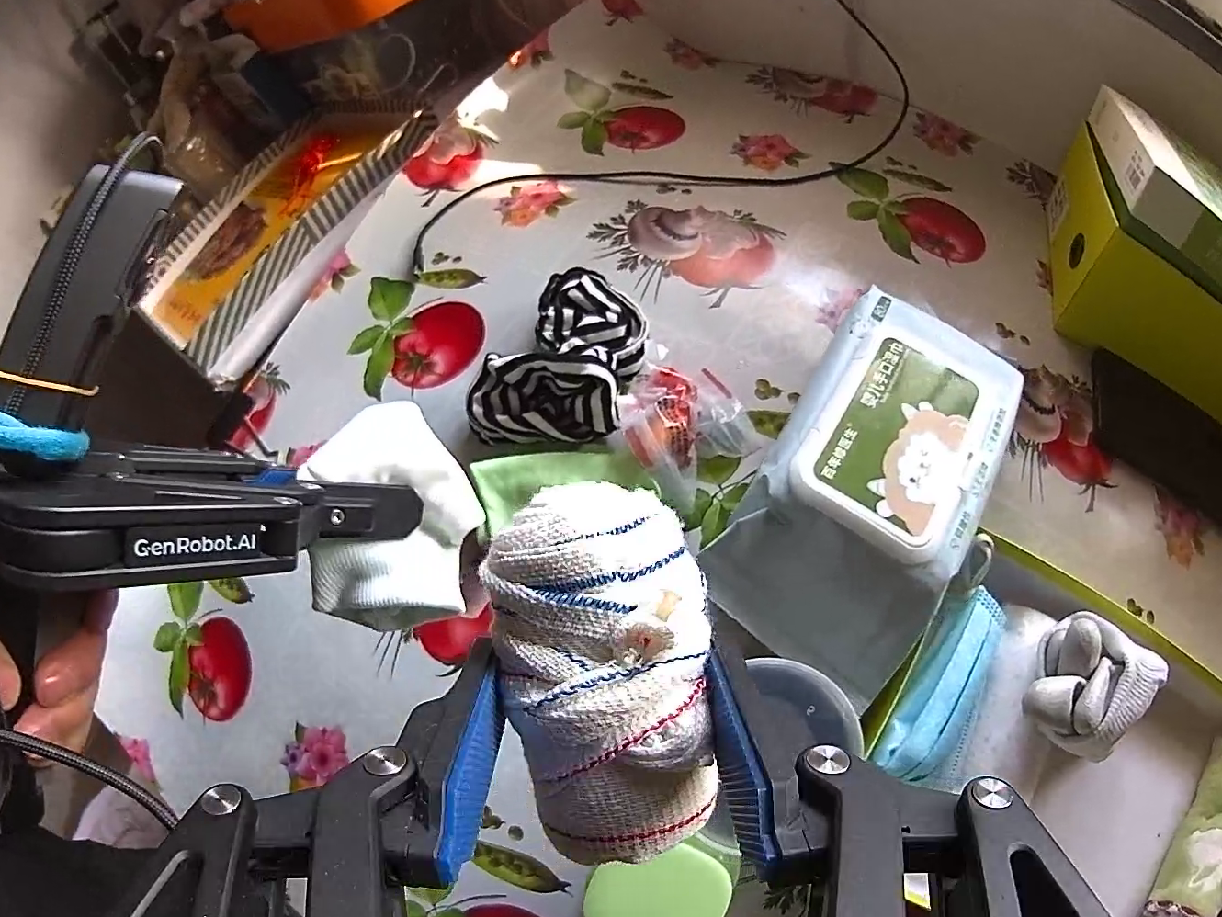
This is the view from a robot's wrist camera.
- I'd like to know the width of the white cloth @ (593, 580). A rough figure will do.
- Approximately 4 centimetres
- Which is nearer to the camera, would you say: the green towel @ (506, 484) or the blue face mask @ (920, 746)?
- The blue face mask
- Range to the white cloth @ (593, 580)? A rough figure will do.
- Approximately 10 centimetres
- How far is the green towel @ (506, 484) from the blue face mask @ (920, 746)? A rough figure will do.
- Approximately 22 centimetres
